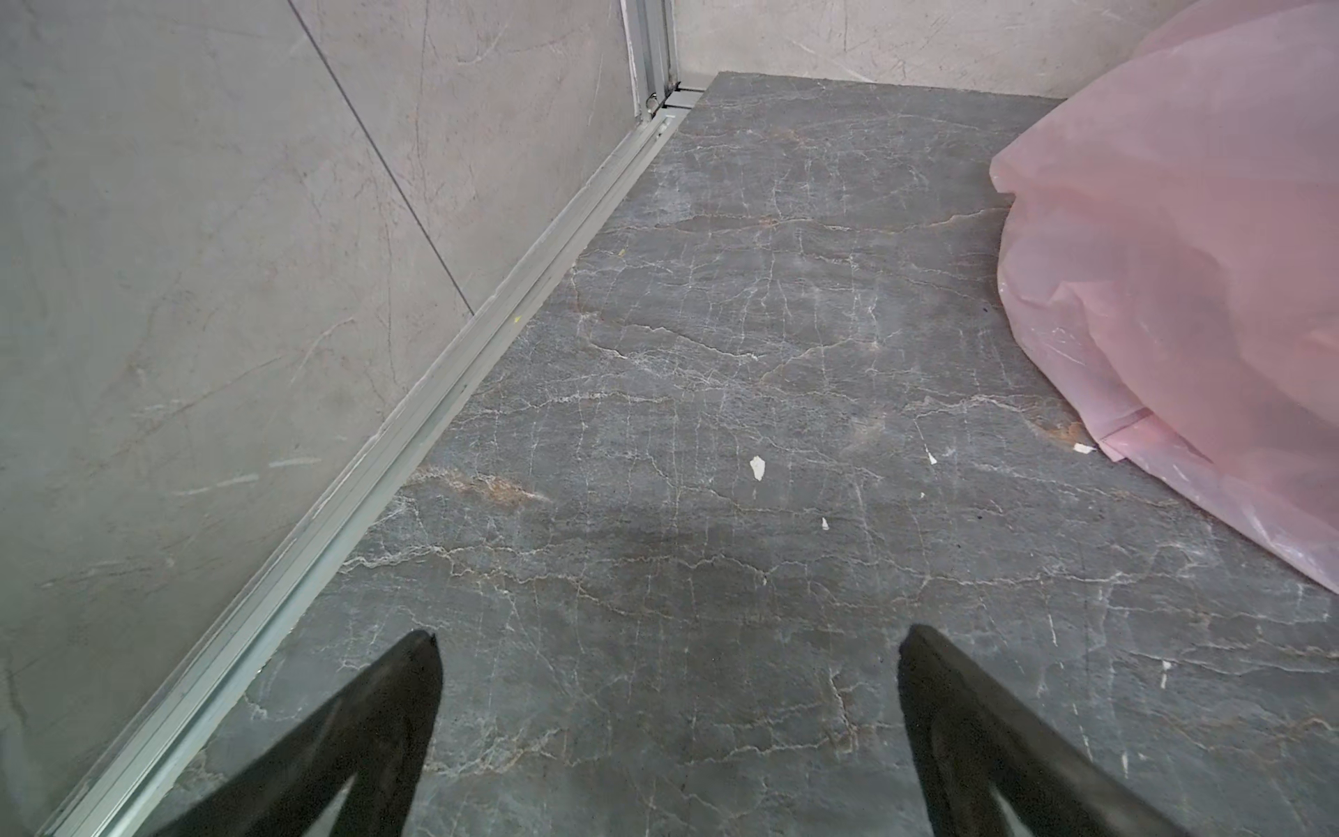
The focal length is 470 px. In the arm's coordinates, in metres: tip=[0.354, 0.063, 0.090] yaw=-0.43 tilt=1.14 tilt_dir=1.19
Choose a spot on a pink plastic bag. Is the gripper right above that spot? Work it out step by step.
Pink plastic bag: at (1169, 251)
Going straight down, the gripper lands at: (692, 719)
Error right in the image ≈ 0.173 m
Error up in the image ≈ 0.115 m
Image right, in the arm's axes = (cos(yaw), sin(yaw)) = (cos(-0.43), sin(-0.43)) = (0.909, -0.417)
Image up, in the arm's axes = (-sin(yaw), cos(yaw)) = (0.417, 0.909)
Move = error right · image right + error up · image up = 0.173 · (0.909, -0.417) + 0.115 · (0.417, 0.909) = (0.205, 0.032) m
New position = tip + move = (0.354, 0.063) + (0.205, 0.032) = (0.559, 0.095) m
Distance to move = √(0.205² + 0.032²) = 0.207 m
Lined up (within 0.02 m)? 0.207 ≥ 0.02, so no
